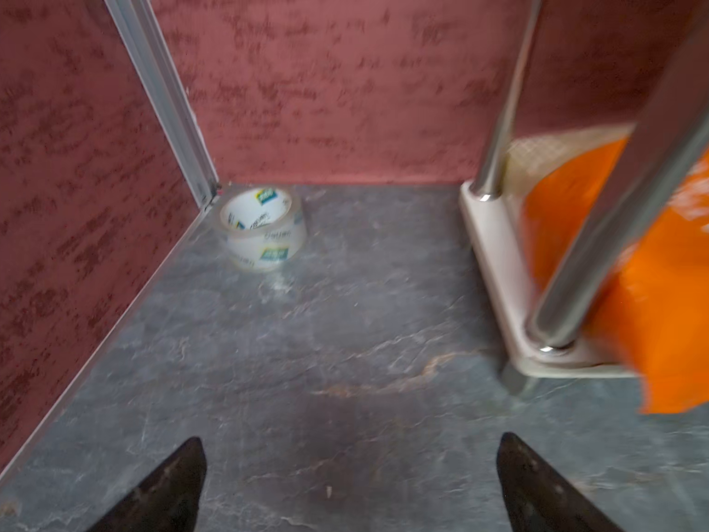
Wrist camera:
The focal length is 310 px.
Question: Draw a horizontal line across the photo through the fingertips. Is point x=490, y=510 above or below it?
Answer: below

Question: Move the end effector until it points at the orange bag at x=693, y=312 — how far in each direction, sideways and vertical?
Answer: right 146 millimetres, up 15 millimetres

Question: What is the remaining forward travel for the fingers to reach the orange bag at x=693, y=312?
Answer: 48 millimetres

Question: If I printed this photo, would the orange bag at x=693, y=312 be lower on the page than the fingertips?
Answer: no

